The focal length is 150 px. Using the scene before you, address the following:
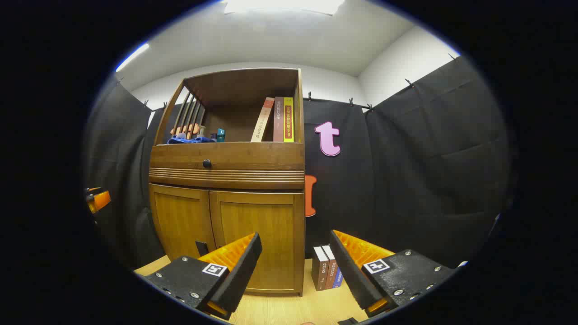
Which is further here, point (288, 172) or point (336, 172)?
point (336, 172)

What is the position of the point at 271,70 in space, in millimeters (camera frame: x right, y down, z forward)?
(-90, -509, 540)

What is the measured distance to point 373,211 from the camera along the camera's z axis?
0.95 metres

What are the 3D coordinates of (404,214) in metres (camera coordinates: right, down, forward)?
(0.738, 0.361, 0.671)

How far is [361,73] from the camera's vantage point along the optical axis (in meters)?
1.97

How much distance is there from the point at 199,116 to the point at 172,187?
0.69 m

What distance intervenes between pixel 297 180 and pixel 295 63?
2.65 meters

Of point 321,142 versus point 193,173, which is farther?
point 321,142

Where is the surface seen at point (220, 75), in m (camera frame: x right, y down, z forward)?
(-0.352, -0.513, 0.527)

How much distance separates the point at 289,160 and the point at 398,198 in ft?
2.81

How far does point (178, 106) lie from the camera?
89.2 centimetres

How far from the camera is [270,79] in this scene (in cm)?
59.8

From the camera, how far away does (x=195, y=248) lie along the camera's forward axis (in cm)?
33.3

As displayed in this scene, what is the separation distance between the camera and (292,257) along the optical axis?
367 millimetres

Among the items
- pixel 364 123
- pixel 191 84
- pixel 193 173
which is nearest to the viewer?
pixel 193 173

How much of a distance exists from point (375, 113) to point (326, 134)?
58.1 centimetres

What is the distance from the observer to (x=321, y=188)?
0.98 metres

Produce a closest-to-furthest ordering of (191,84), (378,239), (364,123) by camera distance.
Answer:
(191,84), (378,239), (364,123)

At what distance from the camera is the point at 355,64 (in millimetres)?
1816

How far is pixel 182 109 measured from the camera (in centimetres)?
52.2

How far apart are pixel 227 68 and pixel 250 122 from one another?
1.85 m

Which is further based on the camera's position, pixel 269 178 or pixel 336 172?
pixel 336 172

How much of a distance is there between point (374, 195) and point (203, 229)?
1.13 m
